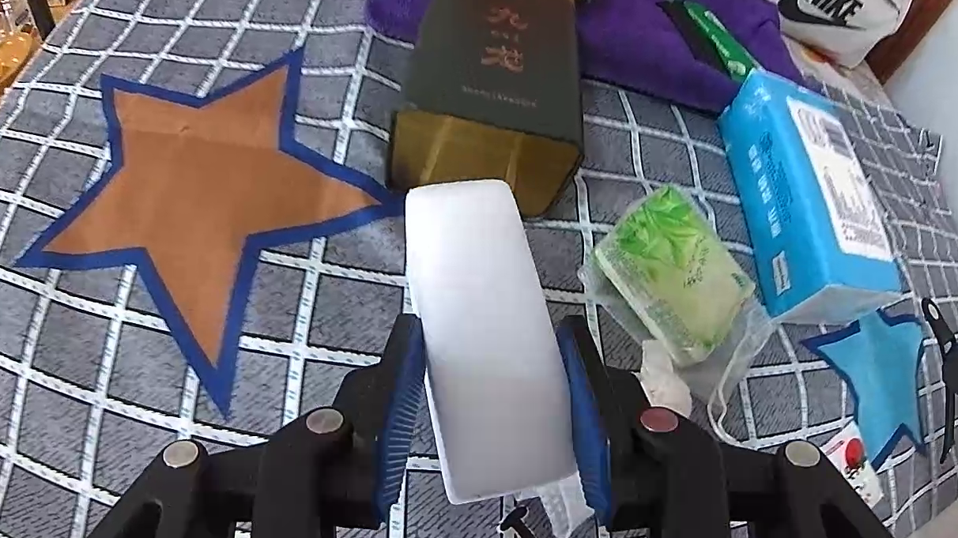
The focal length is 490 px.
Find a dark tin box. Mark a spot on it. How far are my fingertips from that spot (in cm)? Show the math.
Where the fingertips would meet: at (488, 332), depth ≈ 13.1 cm
Dark tin box: at (489, 84), depth ≈ 19.5 cm
Ahead = object depth - fingertip depth = 19.5 - 13.1 = 6.4 cm
Right of the fingertips ≈ 0.0 cm
Down from the fingertips ≈ -8.5 cm
Distance = sqrt(ahead^2 + right^2 + down^2) = sqrt(6.4^2 + 0.0^2 + (-8.5)^2) = 10.6 cm
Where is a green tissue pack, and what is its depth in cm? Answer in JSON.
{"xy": [671, 281], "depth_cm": 20.5}
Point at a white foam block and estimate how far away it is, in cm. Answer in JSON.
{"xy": [473, 273], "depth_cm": 11.5}
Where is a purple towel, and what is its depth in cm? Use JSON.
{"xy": [655, 28], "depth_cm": 36.7}
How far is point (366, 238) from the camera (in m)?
0.21
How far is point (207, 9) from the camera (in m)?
0.27
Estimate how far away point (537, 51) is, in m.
0.21
